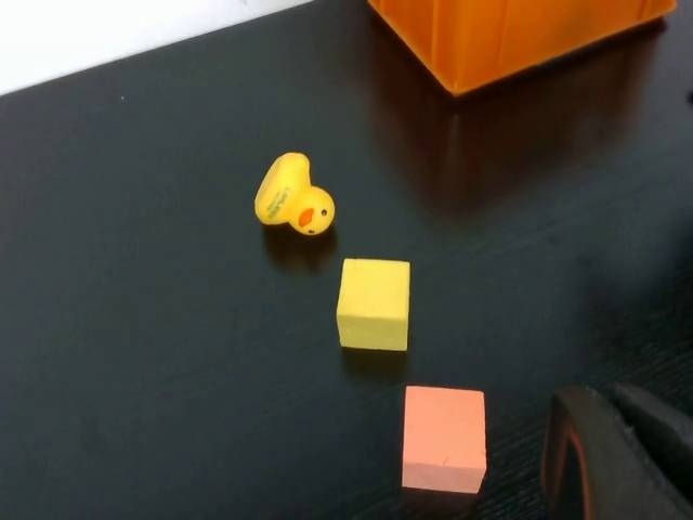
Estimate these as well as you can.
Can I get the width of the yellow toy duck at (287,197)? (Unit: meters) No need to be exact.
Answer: 0.05
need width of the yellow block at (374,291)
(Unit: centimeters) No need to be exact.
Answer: 4
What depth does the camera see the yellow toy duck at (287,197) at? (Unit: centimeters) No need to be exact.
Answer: 40
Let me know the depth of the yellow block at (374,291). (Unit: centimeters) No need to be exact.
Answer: 35
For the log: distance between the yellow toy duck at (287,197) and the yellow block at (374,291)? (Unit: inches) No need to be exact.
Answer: 4
